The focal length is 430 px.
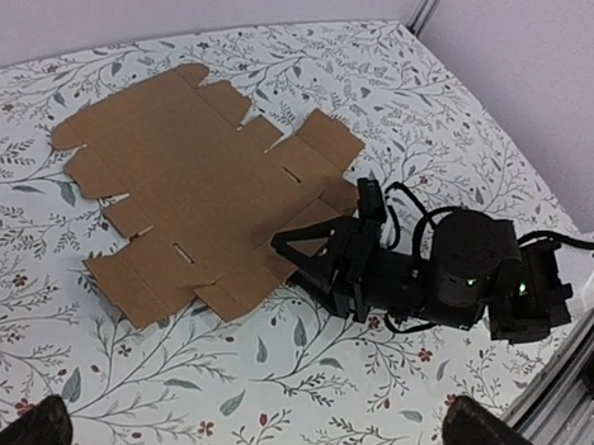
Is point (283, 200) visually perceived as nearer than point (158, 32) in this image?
Yes

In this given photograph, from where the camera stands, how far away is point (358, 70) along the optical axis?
28.50 inches

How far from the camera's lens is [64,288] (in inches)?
14.81

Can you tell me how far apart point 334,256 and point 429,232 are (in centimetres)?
23.9

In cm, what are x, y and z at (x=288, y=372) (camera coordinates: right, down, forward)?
(-0.6, 14.7, 40.9)

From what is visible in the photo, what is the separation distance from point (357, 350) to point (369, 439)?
0.096 meters

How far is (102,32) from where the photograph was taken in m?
0.549

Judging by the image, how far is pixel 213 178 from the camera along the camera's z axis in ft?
1.637

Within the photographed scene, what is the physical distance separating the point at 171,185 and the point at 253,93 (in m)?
0.210

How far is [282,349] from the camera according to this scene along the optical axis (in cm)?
42.0

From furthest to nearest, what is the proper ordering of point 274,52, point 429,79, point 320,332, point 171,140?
point 429,79 → point 274,52 → point 171,140 → point 320,332

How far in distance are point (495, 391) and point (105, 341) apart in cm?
44.4

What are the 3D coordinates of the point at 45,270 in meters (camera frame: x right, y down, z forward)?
(-0.249, 0.050, 0.378)

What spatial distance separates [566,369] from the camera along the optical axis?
0.524 metres

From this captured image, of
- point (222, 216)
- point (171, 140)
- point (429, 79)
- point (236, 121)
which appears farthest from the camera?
point (429, 79)

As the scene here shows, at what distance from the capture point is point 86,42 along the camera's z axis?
547mm

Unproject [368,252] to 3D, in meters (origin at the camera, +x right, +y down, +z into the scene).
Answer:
(0.063, 0.027, 0.375)

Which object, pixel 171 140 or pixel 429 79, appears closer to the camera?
pixel 171 140

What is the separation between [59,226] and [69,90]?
213mm

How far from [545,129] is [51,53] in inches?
35.26

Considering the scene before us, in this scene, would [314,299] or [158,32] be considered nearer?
[314,299]

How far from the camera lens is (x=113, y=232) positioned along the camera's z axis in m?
0.425

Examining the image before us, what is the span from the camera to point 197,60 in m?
0.608
